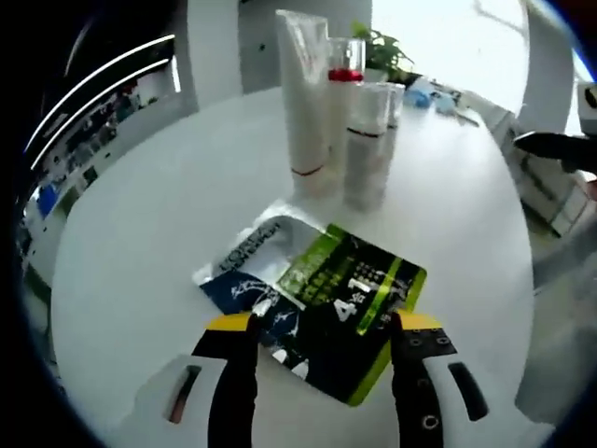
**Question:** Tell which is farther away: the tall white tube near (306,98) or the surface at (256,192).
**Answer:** The surface at (256,192), by depth.

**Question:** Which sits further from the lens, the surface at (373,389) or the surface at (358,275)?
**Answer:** The surface at (358,275), by depth.

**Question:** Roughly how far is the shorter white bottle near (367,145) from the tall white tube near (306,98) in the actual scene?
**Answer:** Around 2.2in, point to point.

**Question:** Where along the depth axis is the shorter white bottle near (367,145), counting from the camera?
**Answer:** About 5.3in.

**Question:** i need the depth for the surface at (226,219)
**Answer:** Somewhere near 7.6in.

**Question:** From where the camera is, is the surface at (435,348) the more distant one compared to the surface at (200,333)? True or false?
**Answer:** False.

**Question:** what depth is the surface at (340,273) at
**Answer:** Close to 5.8in.

